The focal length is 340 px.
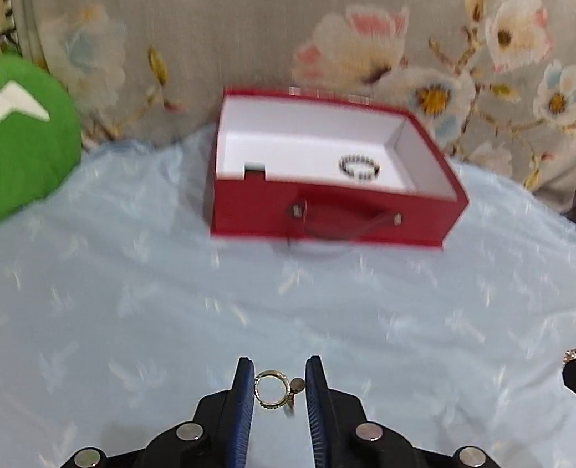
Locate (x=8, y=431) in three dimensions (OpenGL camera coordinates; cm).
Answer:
(-22.7, -14.9, -16.9)

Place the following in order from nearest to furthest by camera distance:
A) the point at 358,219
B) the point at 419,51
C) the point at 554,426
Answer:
the point at 554,426, the point at 358,219, the point at 419,51

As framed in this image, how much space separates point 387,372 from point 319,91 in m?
0.457

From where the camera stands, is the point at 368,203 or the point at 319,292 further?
the point at 368,203

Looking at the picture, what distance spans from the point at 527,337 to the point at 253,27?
22.79 inches

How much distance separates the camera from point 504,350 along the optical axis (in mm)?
319

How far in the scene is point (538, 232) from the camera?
56.5 centimetres

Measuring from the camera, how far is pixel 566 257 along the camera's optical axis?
1.736 feet

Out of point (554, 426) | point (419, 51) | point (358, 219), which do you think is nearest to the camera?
point (554, 426)

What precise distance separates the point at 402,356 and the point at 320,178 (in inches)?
12.12

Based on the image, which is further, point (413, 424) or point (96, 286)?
point (96, 286)

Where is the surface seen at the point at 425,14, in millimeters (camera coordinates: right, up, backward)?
(221, 363, -438)

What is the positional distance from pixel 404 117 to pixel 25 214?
0.650m

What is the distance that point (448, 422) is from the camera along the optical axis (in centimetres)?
24.2

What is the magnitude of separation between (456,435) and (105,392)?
30.1 cm

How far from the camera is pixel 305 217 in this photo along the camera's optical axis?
0.378m

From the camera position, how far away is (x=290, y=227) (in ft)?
1.367

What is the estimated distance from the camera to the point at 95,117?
1.730 ft

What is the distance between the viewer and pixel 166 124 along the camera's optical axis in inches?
21.95

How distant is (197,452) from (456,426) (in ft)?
0.887

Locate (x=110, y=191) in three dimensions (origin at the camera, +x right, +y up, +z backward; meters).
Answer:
(-0.256, 0.069, -0.446)

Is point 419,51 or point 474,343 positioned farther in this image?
point 419,51

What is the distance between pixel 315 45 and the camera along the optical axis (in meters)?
0.485
